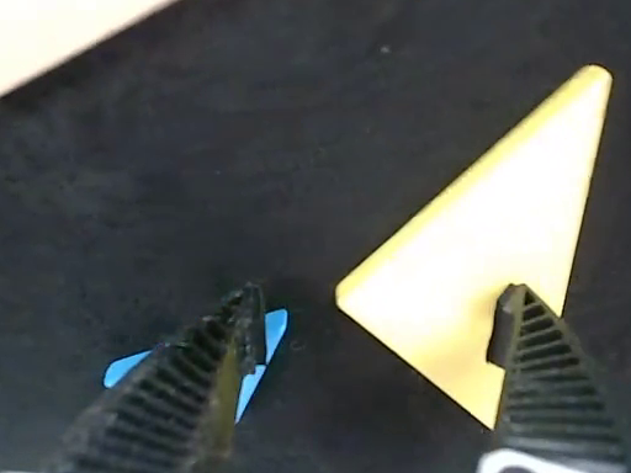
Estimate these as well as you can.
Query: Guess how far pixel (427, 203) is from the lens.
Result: 4.8 inches
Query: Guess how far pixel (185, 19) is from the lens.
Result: 4.0 inches
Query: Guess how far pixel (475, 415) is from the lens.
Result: 5.8 inches
